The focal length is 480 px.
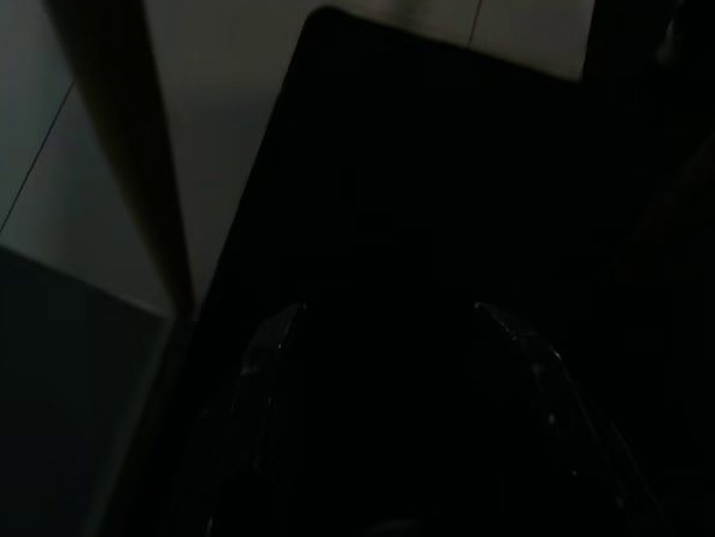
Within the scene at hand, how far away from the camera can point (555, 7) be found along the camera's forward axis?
2.760ft

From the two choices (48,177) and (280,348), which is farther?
(48,177)

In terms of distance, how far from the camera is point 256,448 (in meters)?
0.069

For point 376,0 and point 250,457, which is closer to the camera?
point 250,457

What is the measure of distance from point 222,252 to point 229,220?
5.0cm

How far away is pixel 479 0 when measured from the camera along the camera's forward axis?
84.0cm

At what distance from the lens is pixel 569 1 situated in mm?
845

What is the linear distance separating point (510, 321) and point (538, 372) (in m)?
0.015

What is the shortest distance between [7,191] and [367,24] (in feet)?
2.031

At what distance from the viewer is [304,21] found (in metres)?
0.801

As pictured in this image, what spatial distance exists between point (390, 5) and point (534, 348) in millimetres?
875

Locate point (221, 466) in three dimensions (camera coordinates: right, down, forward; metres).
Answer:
(-0.018, 0.026, 0.067)

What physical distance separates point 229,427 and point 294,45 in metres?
0.818

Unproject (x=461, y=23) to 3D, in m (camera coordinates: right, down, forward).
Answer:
(0.178, -0.417, 0.825)

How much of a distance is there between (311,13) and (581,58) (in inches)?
17.91

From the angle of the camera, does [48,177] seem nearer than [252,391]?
No

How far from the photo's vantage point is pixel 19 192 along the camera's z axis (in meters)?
0.736

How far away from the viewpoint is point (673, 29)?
0.823 metres

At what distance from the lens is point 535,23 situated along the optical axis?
2.728 ft

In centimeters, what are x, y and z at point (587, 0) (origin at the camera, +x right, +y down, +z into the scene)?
(40.3, -46.8, 84.7)

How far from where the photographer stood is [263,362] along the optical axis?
0.085 metres
